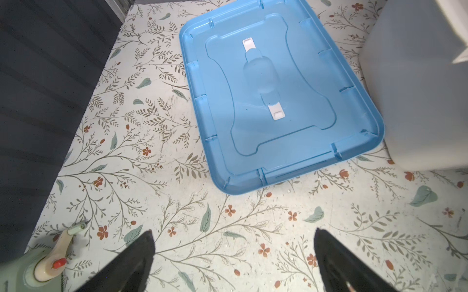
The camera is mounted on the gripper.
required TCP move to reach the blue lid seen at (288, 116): right by 8.6 cm, up by 1.3 cm, forward by 18.3 cm
